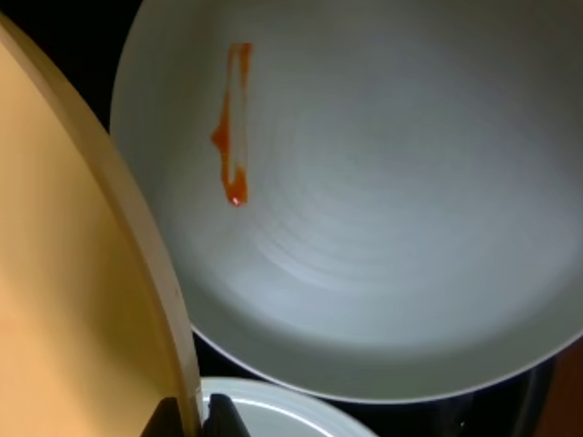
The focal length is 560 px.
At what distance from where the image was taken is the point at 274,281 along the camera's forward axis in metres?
0.222

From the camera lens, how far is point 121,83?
0.198 m

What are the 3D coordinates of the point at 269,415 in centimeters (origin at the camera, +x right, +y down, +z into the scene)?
(-0.9, 7.9, 22.2)

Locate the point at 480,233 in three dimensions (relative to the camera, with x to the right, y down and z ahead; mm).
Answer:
(70, 6, 228)

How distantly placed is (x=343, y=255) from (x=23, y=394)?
0.139m

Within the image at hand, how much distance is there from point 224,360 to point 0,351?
0.121 meters

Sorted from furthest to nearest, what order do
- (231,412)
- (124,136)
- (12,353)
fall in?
(124,136)
(12,353)
(231,412)

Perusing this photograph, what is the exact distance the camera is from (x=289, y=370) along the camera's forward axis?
0.216m

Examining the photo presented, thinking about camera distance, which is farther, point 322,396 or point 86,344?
point 322,396

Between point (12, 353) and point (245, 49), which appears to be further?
point (245, 49)

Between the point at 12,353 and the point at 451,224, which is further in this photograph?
the point at 451,224

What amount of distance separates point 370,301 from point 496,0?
0.393 ft

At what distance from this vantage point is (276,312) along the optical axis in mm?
223

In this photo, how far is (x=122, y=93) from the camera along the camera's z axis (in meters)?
0.199

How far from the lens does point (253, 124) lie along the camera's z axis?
0.700 ft

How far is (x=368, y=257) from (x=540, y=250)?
6.3 cm

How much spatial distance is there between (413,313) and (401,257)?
0.89 inches

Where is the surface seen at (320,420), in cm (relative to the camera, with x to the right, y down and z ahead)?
(1.1, 8.0, 22.5)

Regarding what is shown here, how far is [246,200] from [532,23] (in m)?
0.121

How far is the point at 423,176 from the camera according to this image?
225 mm

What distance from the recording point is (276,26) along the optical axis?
0.210 metres

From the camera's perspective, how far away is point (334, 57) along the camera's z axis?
0.705ft

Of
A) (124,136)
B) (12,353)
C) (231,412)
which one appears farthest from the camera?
(124,136)
